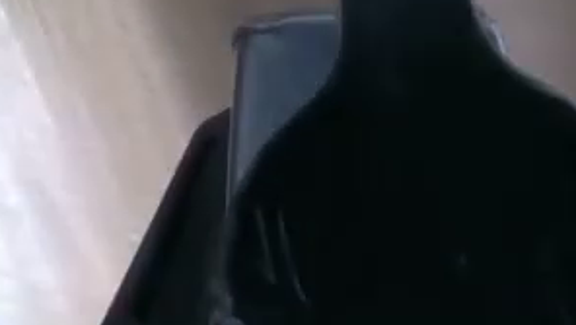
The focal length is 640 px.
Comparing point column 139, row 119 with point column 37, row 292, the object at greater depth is point column 139, row 119.
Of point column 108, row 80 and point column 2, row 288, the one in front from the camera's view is point column 2, row 288.
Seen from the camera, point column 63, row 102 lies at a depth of twenty-nine centimetres.
